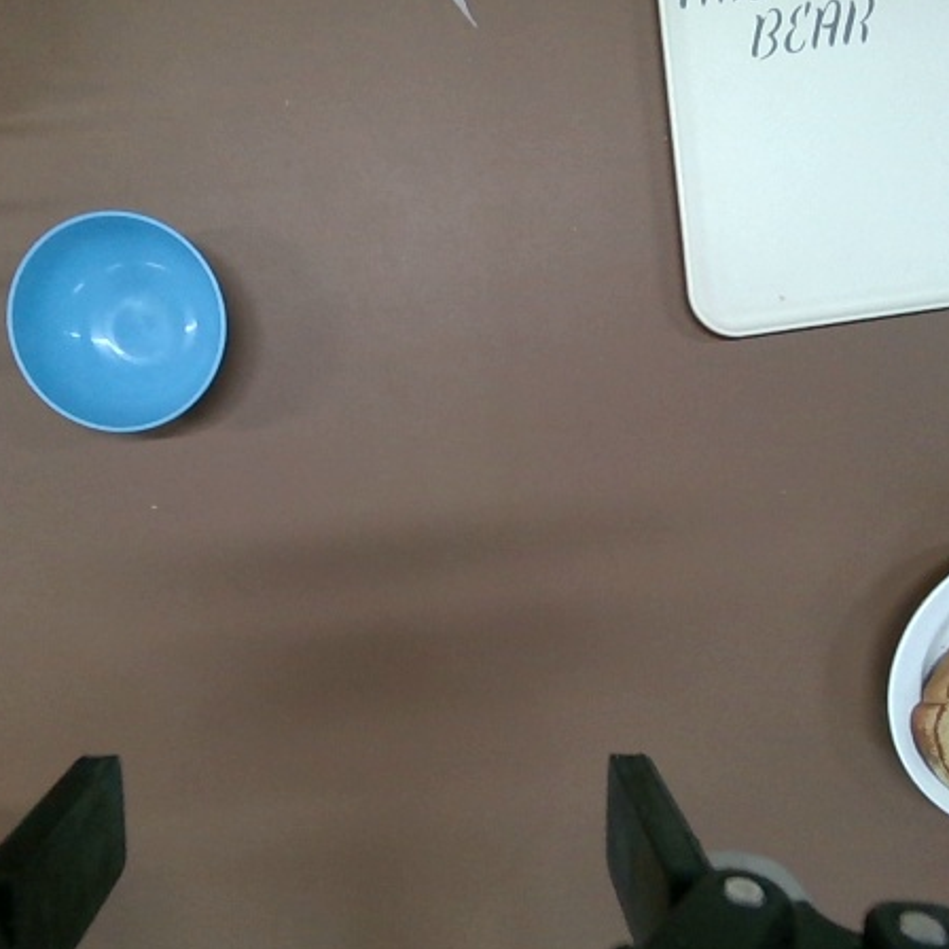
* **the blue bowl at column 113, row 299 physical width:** 13.5 cm.
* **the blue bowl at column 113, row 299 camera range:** 54.6 cm.
